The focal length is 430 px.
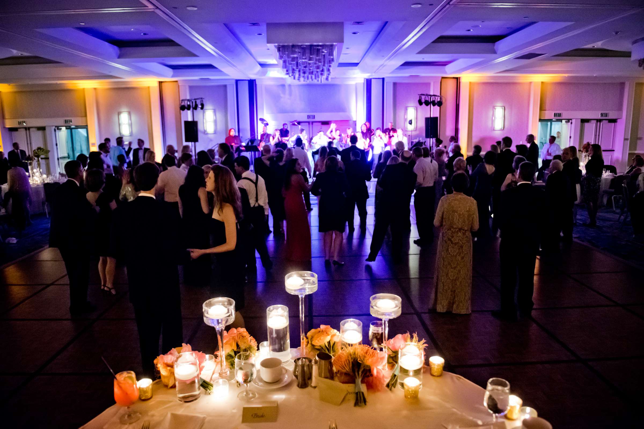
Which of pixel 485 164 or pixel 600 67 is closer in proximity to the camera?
pixel 485 164

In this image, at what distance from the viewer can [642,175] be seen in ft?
22.8

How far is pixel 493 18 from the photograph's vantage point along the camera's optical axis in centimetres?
677

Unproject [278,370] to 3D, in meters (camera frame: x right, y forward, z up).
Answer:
(-0.20, 1.98, -0.71)

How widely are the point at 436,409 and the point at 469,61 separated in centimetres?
1147

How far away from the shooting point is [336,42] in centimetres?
841

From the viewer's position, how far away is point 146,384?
1.90m

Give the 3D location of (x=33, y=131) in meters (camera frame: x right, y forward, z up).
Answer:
(-10.48, 15.78, 3.03)

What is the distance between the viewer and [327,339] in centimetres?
209

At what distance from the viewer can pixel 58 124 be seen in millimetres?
15500

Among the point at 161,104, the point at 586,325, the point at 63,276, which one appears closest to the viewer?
the point at 586,325

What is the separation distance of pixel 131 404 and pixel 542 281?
4.78 m

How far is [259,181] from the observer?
5230 millimetres

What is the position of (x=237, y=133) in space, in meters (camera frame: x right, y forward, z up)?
(-3.03, 15.56, 2.92)

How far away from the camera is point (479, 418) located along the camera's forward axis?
1.77 metres

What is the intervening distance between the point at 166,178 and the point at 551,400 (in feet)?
15.8

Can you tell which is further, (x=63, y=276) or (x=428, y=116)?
(x=428, y=116)

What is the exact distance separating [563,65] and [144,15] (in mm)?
11593

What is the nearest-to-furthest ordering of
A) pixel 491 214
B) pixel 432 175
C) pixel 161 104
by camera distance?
pixel 432 175 < pixel 491 214 < pixel 161 104

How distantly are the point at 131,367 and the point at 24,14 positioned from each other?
5.49m

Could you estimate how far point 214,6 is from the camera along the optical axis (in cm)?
593

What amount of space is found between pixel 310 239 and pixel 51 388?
3325 millimetres

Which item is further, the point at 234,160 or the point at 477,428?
the point at 234,160
